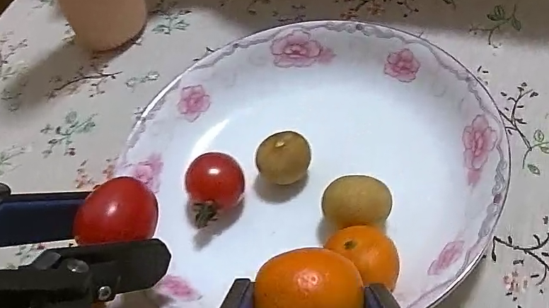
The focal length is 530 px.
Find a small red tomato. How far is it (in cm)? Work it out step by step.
Pixel: (216, 179)
Edge pixels: (186, 195), (245, 178)
Span in the image = √((245 − 186)² + (195 − 178)²) = 61 px
Real span ≈ 2.8 cm
Distance from the camera = focal length × real span ÷ span in the image = 530 × 2.8 ÷ 61 = 24.3 cm
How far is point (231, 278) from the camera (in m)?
0.226
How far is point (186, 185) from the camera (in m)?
0.237
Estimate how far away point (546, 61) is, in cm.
27.5
